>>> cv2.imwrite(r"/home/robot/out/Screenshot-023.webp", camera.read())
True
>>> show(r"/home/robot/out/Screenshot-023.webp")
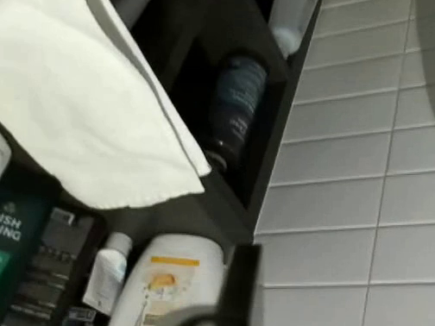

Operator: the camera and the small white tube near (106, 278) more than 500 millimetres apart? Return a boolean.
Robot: true
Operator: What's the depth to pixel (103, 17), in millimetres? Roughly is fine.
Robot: 500 millimetres
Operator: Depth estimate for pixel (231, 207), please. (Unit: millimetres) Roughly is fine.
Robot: 715 millimetres
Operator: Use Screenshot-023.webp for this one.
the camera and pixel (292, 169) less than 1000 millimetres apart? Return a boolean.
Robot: true
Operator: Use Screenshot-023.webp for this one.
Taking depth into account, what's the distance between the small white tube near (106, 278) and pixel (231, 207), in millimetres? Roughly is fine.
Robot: 159 millimetres
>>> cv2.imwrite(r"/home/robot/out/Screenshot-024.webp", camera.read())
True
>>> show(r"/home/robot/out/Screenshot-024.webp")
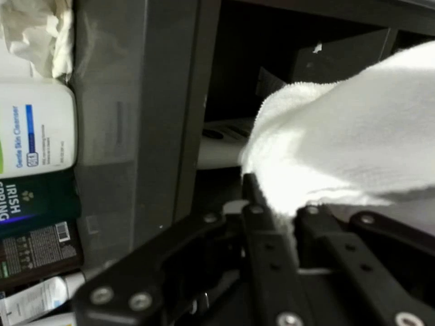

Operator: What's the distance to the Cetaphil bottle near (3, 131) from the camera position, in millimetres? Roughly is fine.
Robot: 315 millimetres
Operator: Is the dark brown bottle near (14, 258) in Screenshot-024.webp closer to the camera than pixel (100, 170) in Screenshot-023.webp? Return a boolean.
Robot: true
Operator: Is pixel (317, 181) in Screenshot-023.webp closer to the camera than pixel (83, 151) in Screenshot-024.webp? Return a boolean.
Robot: false
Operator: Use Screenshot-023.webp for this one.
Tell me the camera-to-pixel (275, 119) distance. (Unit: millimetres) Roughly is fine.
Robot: 852 millimetres
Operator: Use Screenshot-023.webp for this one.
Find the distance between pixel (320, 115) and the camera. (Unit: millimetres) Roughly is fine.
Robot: 852 millimetres
